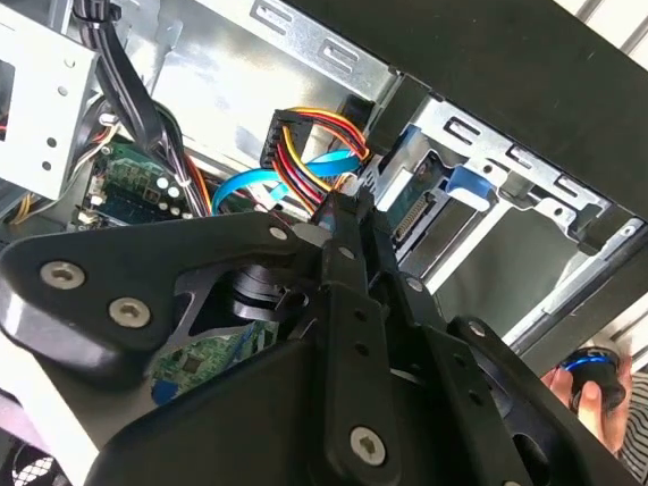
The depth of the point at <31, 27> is 0.137 m.
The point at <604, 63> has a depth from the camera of 0.131 m.
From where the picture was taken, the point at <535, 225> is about 0.239 m away.
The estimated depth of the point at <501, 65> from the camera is 0.131 m.
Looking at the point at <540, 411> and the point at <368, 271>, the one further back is the point at <368, 271>.
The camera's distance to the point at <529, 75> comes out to 0.133 m.
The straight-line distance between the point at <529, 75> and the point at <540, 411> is 0.094 m.
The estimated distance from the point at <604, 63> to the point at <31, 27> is 0.172 m.
